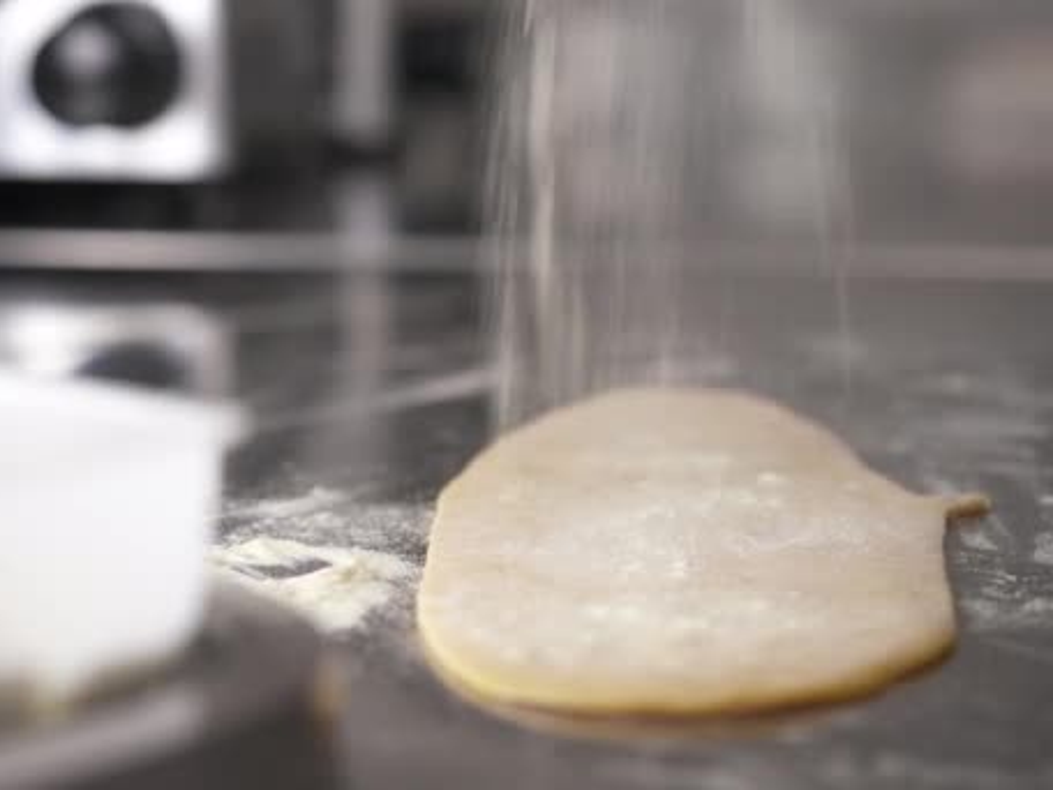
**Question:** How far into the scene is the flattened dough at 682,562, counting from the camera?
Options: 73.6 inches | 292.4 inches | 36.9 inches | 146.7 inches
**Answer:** 36.9 inches

